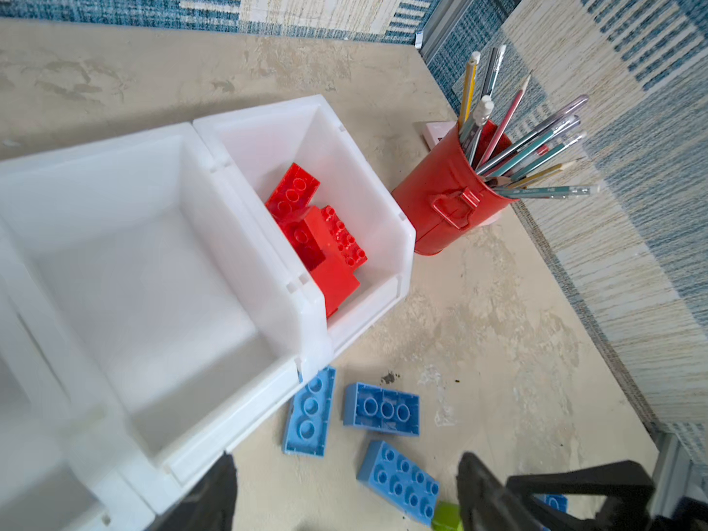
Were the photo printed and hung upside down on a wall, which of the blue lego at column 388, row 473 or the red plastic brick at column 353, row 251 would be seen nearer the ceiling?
The blue lego

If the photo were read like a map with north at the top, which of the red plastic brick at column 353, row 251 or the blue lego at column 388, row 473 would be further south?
The blue lego

